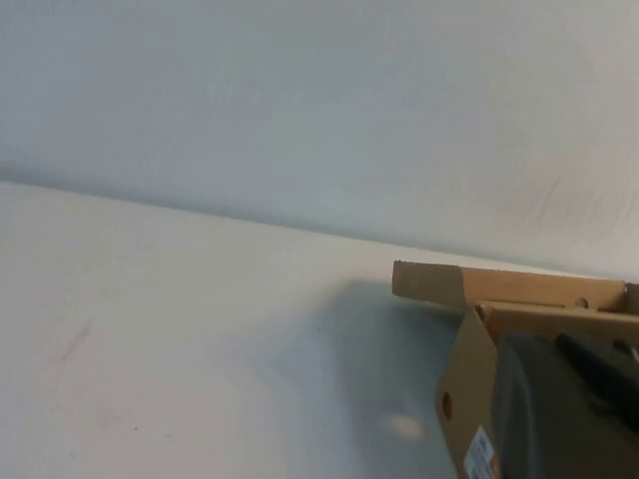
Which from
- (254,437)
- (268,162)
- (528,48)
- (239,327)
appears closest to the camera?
(254,437)

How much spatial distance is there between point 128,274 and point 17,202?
213 mm

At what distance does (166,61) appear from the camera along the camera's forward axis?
0.748 metres

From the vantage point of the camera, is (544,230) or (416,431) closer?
(416,431)

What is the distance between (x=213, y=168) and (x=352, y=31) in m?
0.263

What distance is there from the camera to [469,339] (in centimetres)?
53.8

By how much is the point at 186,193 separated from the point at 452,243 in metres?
0.399

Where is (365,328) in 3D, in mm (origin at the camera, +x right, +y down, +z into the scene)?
(58, 89, 706)

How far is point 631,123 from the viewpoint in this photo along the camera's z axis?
2.658 feet

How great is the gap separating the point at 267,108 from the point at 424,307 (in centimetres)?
32.8

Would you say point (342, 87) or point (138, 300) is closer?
point (138, 300)

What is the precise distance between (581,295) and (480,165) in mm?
220

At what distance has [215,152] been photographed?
82.6 cm

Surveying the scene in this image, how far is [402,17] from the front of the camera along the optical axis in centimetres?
71.9

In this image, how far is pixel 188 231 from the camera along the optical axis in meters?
0.820

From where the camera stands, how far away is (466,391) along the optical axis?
53.6 centimetres

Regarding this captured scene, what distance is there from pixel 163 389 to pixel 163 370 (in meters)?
0.025

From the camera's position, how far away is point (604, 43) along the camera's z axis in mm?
756

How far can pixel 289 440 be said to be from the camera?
0.543 metres

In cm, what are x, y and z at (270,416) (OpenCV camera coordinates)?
(-4.3, 15.2, 56.3)

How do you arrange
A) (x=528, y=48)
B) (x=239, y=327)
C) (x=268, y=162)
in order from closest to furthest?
(x=239, y=327) → (x=528, y=48) → (x=268, y=162)

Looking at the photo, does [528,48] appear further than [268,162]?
No

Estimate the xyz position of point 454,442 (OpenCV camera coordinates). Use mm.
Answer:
(126, 172, 553)
